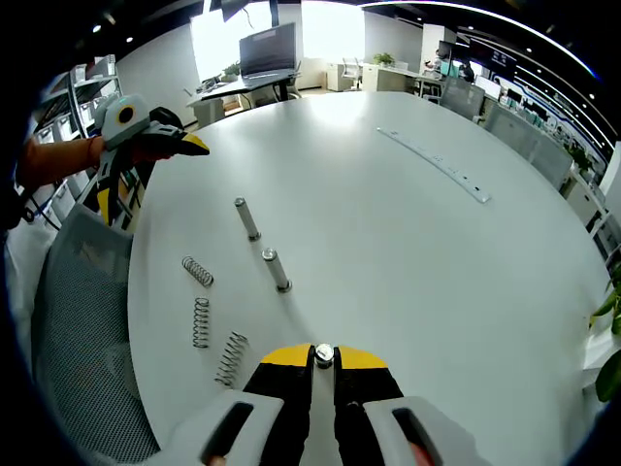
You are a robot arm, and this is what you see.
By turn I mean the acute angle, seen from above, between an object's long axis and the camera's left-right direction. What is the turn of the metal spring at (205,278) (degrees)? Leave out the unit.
32
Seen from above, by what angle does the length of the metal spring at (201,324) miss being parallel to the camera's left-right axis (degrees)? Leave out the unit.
82
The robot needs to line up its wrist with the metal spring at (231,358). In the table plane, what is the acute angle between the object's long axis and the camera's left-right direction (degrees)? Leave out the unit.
73
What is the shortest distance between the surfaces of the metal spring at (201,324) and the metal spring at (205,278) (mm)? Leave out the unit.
13
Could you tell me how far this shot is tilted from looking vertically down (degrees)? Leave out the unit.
40
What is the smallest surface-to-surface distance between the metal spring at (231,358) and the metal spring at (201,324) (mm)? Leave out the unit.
19
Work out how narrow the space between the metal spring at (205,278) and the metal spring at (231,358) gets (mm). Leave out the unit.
63
